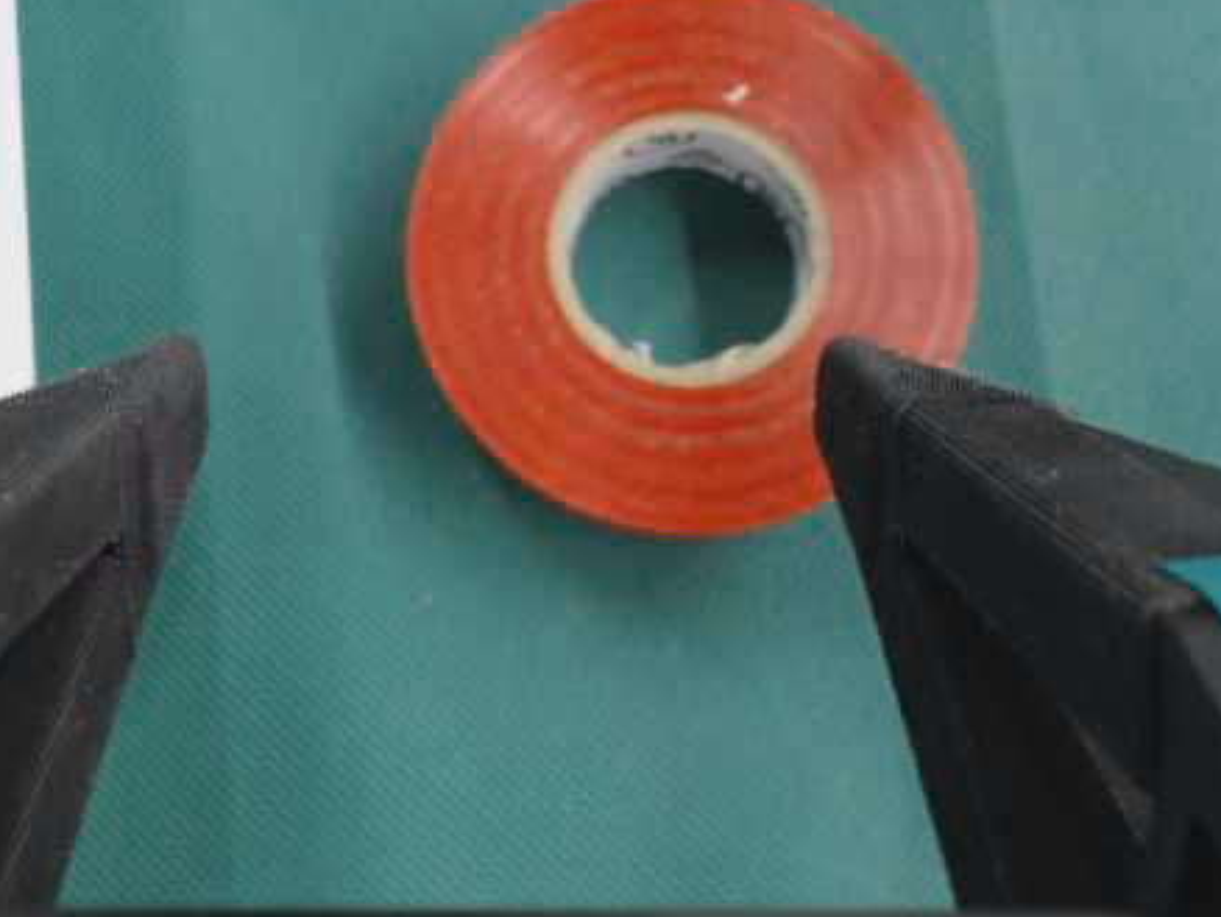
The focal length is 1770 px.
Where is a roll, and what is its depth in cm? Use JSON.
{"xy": [728, 79], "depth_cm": 23.3}
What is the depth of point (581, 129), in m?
0.23
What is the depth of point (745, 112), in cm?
23.3
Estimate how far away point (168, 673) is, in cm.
24.0
